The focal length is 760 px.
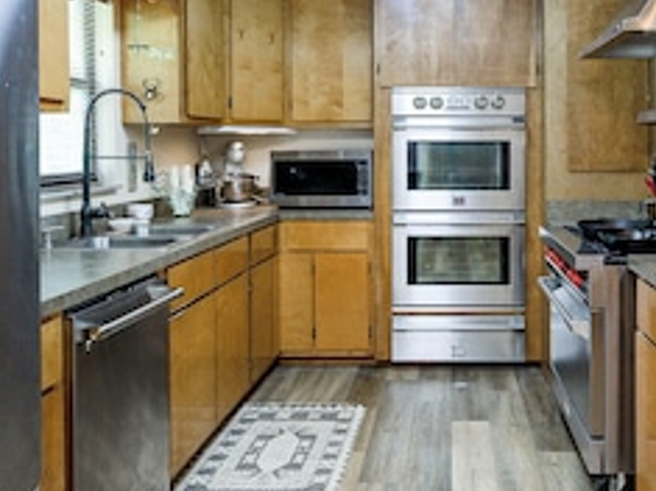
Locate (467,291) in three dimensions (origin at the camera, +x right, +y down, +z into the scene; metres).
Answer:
(0.83, 0.25, 4.38)

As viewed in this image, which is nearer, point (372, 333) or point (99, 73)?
point (99, 73)

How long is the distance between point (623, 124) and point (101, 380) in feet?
9.70

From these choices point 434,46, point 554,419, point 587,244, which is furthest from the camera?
point 434,46

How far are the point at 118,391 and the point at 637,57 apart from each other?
2.80 m

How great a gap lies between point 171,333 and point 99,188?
3.72 feet

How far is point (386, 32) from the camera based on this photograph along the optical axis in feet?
14.1

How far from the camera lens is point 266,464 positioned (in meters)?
3.25

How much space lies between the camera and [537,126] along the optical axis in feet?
13.7

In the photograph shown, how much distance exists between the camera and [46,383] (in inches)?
82.0

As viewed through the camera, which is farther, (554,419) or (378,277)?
(378,277)

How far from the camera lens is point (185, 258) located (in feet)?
9.70

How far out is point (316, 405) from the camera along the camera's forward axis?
392 cm

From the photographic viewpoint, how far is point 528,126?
165 inches

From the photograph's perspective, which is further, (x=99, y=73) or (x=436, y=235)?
(x=436, y=235)

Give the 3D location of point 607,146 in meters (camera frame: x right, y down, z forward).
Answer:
(1.56, -0.55, 3.97)

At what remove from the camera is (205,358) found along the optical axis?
10.8ft

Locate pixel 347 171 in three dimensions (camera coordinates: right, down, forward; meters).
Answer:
(0.15, -0.47, 4.62)

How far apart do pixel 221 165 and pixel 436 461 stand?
261 centimetres

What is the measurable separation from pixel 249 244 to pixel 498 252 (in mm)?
1413

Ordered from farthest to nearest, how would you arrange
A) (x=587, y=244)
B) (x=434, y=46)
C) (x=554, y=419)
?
(x=434, y=46) → (x=554, y=419) → (x=587, y=244)

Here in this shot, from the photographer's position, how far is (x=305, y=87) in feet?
15.3

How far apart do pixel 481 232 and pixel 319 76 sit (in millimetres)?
1391
